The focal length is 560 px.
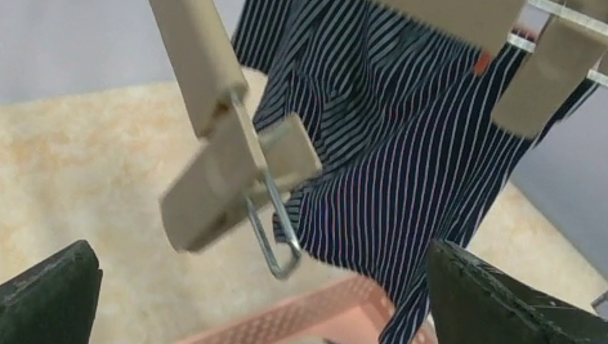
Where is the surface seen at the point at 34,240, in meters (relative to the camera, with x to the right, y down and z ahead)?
(-0.303, 0.077, 0.600)

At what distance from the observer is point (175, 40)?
0.583 feet

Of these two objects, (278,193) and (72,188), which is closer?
(278,193)

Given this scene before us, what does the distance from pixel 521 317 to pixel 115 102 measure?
76.6 cm

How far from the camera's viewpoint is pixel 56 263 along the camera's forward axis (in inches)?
4.64

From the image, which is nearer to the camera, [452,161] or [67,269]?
[67,269]

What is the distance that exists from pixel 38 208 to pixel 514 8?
582mm

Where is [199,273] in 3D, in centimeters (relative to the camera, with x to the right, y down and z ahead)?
(-12.2, 11.8, 63.5)

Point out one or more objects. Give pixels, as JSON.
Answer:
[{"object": "bare hanger clips", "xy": [236, 175]}]

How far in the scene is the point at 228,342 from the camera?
0.533 meters

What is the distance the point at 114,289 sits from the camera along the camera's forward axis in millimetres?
589

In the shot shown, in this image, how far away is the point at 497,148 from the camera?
31.6cm

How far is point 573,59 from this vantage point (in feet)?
0.743

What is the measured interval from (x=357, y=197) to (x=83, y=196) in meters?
0.399

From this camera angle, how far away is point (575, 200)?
92.5 cm

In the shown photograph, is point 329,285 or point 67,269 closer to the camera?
point 67,269

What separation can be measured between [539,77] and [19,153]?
24.79 inches

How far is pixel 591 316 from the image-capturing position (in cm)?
9.9
